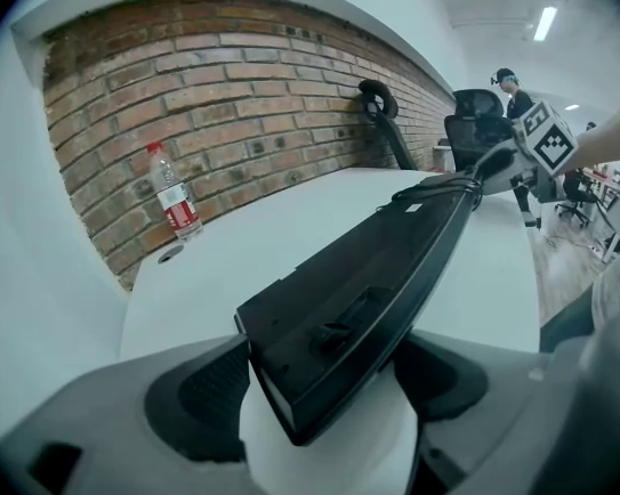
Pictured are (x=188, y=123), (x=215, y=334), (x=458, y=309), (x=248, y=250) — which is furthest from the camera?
(x=188, y=123)

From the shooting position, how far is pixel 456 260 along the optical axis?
0.154 meters

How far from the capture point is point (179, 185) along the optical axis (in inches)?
12.21

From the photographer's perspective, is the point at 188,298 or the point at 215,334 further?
the point at 188,298

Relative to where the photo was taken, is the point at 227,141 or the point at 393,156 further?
the point at 393,156

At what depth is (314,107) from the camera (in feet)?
1.720

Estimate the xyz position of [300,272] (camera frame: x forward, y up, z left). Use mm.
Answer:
(166, -24, 9)

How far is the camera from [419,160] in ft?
3.972

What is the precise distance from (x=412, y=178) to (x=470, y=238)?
0.326 metres

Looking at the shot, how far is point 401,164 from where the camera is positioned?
52.8 centimetres

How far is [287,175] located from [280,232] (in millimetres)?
337

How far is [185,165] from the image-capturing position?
363 mm

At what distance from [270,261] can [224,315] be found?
8.9 cm

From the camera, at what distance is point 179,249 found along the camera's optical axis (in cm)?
33.7

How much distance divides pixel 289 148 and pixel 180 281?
0.494 m

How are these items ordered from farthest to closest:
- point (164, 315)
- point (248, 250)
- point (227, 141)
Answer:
point (227, 141) → point (248, 250) → point (164, 315)

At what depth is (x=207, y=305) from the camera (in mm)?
179

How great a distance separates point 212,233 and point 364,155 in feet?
2.463

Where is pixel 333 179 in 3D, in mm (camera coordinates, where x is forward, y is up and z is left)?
(555, 229, -79)

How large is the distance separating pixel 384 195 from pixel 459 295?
0.279 m

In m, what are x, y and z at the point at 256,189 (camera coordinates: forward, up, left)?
(0.504, 0.176, 0.164)

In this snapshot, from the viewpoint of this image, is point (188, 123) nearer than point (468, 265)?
No

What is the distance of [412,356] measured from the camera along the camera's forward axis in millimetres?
81
